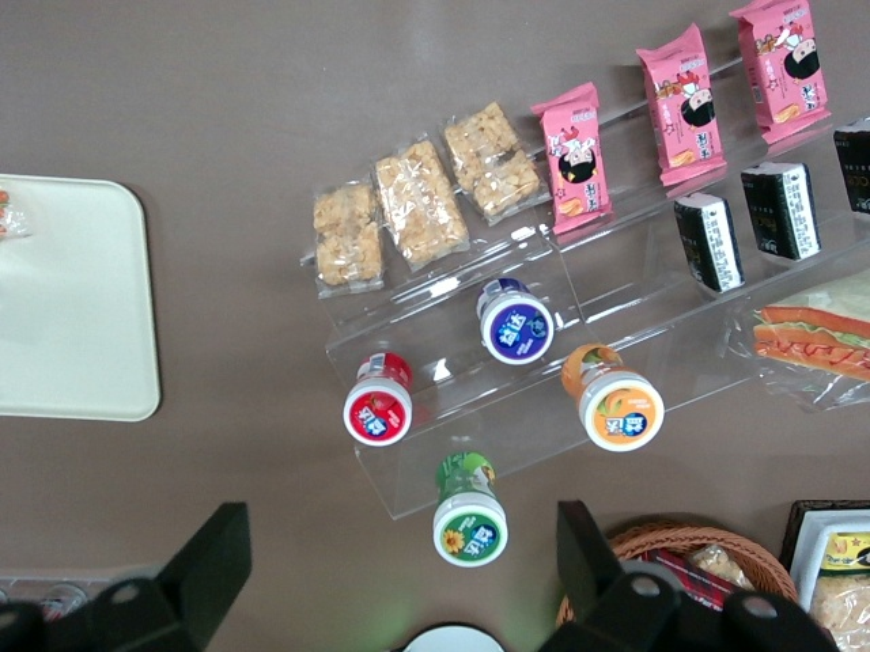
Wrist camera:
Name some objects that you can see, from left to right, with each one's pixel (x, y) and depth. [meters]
- white tray: [78, 340]; 0.576 m
- white round lid: [377, 412]; 0.422 m
- white round lid: [471, 529]; 0.384 m
- white round lid: [525, 306]; 0.400 m
- pink snack packet: [568, 121]; 0.469 m
- orange labeled plastic bottle: [620, 410]; 0.357 m
- pink snack packet: [679, 94]; 0.460 m
- small black box: [704, 222]; 0.412 m
- brown wicker basket: [757, 564]; 0.611 m
- pink snack packet: [776, 41]; 0.455 m
- small black box: [779, 198]; 0.413 m
- white tray: [817, 527]; 0.625 m
- wrapped sandwich: [827, 326]; 0.374 m

